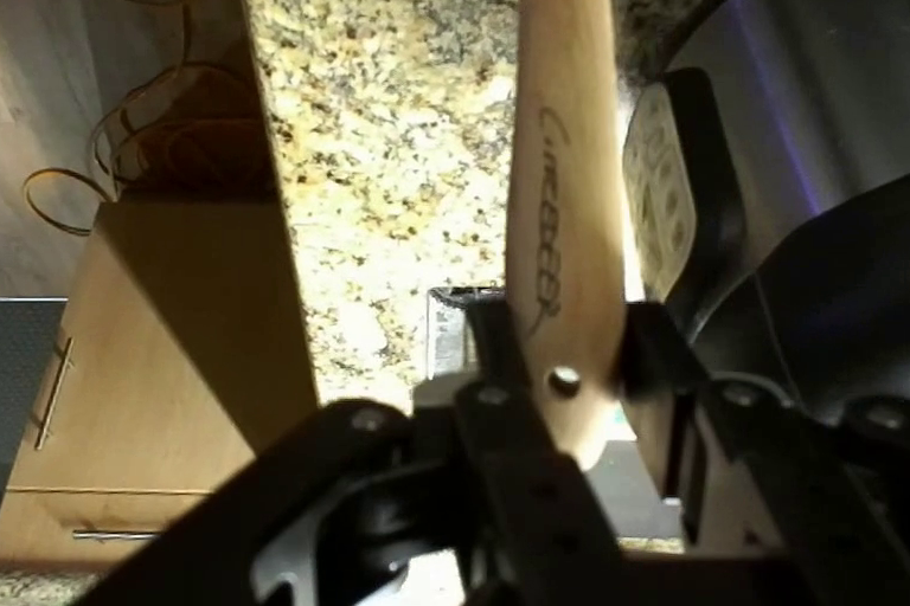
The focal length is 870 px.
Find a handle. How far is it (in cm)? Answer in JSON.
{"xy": [566, 204], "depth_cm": 16.3}
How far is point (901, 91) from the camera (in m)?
0.318
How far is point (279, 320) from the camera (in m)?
1.545
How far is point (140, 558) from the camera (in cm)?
9.4
